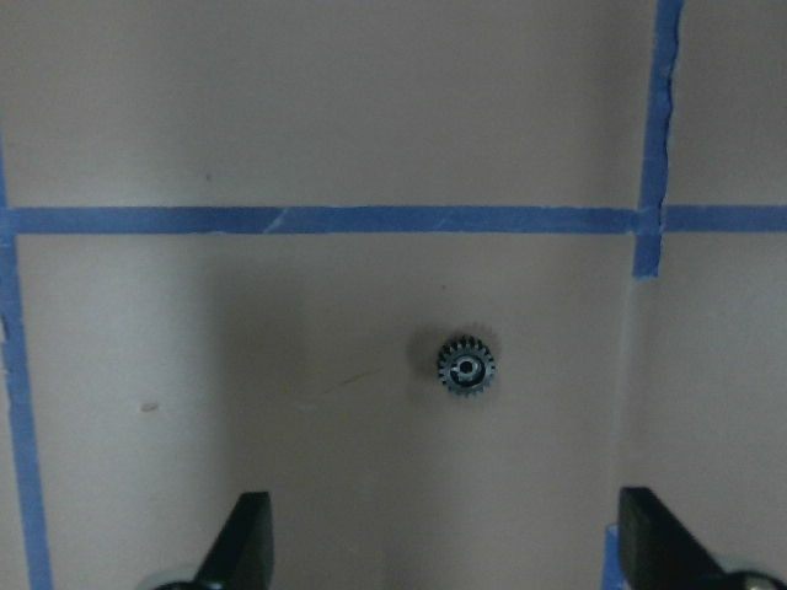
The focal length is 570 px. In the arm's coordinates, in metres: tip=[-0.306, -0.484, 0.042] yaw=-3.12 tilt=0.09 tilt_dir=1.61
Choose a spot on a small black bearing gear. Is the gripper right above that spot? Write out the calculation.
Small black bearing gear: at (465, 363)
Spot straight below the gripper: (430, 425)
Gap right in the picture ≈ 0.013 m
Gap up in the picture ≈ 0.025 m
Picture right, in the arm's axes = (cos(yaw), sin(yaw)) = (cos(-3.12), sin(-3.12)) = (-1.000, -0.022)
Picture up, in the arm's axes = (-sin(yaw), cos(yaw)) = (0.022, -1.000)
Move = gap right × picture right + gap up × picture up = 0.013 × (-1.000, -0.022) + 0.025 × (0.022, -1.000) = (-0.012, -0.025) m
Target = tip + move = (-0.306, -0.484) + (-0.012, -0.025) = (-0.318, -0.509) m
Length of the move = √((-0.012)² + (-0.025)²) = 0.028 m
Lined up (within 0.02 m)? 0.028 ≥ 0.02, so no
